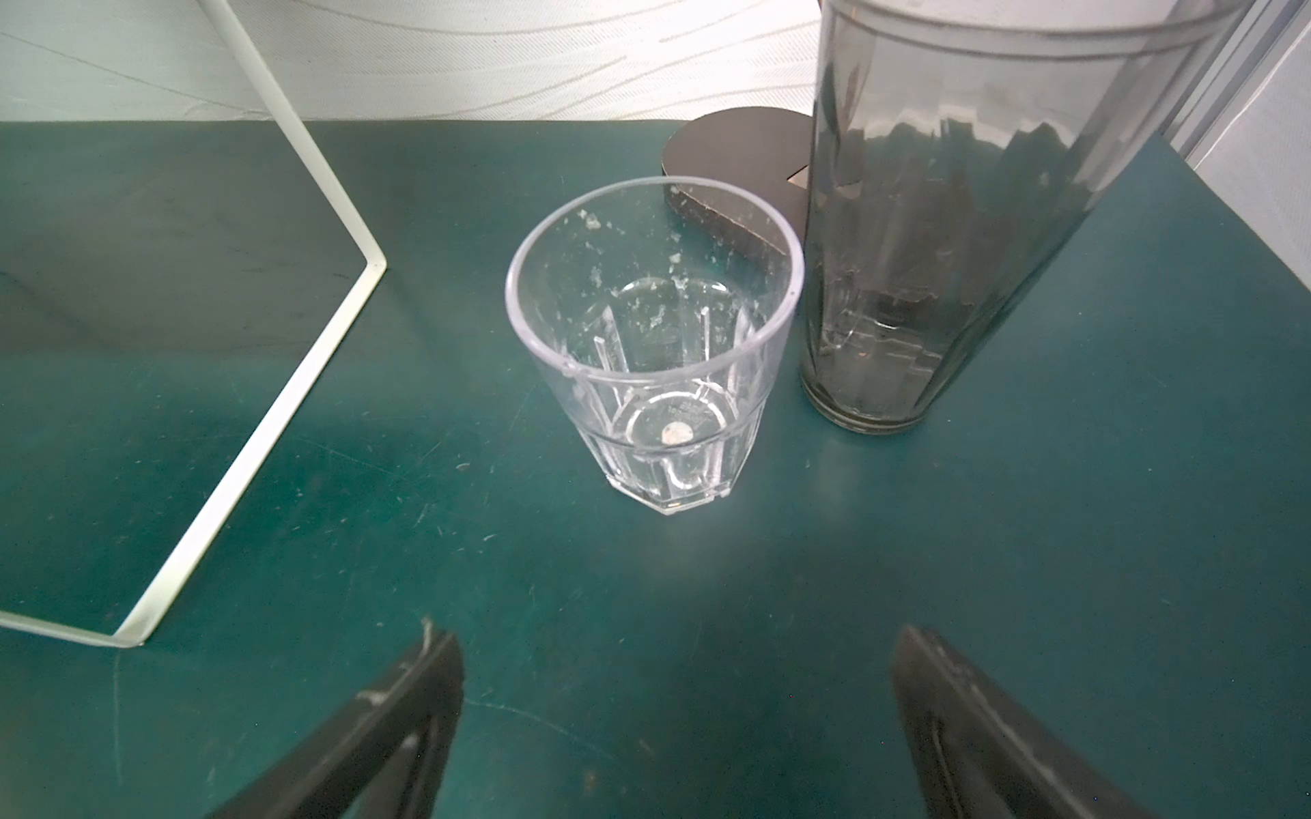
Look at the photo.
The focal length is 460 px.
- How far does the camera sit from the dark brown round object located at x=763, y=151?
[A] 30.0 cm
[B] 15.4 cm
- [A]
